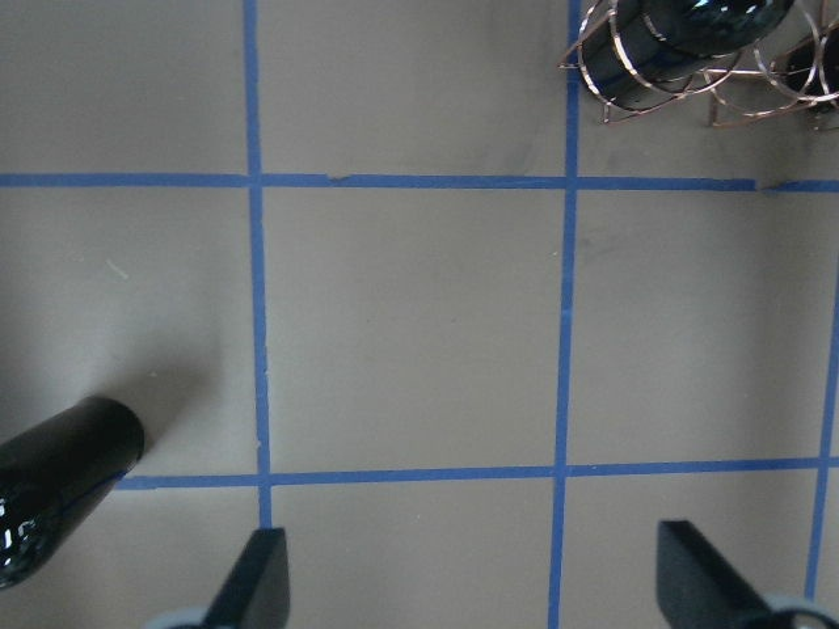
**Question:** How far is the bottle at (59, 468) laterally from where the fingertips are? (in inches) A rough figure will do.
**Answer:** left by 9

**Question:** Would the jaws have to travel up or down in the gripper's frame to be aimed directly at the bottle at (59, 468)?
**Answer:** down

